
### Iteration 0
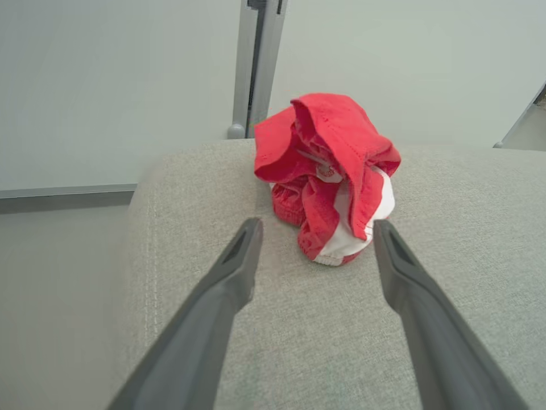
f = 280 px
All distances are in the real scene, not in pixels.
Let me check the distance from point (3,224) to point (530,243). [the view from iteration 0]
92.0 cm

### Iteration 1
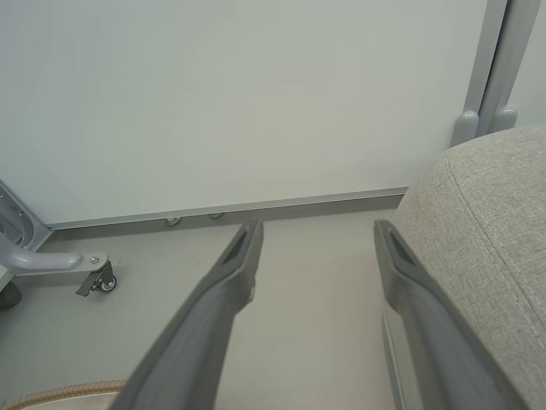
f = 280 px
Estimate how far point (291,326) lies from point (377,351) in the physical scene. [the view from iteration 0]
6.1 cm
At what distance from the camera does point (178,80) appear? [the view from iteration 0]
55.4 cm
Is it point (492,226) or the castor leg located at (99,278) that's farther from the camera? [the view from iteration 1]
the castor leg located at (99,278)
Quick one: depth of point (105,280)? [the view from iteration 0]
57.4 cm
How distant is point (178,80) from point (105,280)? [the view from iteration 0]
41.0 cm
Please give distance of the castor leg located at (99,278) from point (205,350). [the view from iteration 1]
63.8 cm
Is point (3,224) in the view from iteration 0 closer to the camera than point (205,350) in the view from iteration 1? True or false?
false
